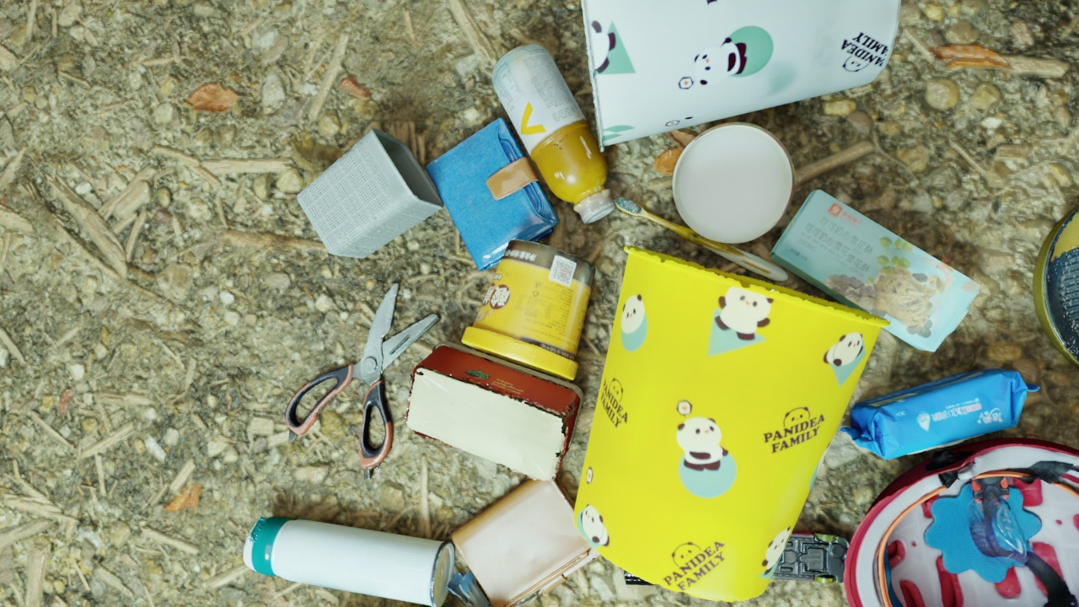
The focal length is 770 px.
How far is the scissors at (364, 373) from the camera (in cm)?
85.9
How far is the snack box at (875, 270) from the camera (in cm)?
73.5
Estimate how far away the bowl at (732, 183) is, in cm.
75.4
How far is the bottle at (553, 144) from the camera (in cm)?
79.2
